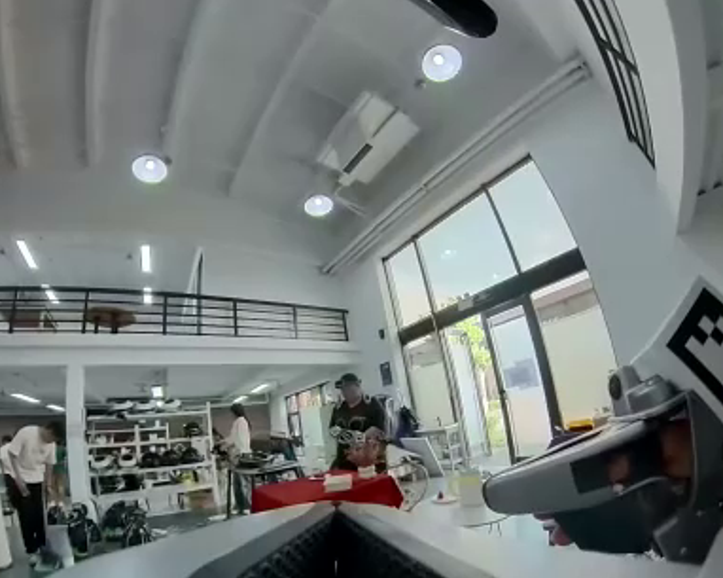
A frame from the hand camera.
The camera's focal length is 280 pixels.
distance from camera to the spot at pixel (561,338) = 3.53 m
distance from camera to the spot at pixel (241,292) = 5.44 m
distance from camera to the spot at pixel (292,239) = 6.44 m
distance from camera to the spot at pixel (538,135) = 3.85 m
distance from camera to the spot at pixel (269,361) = 4.73 m
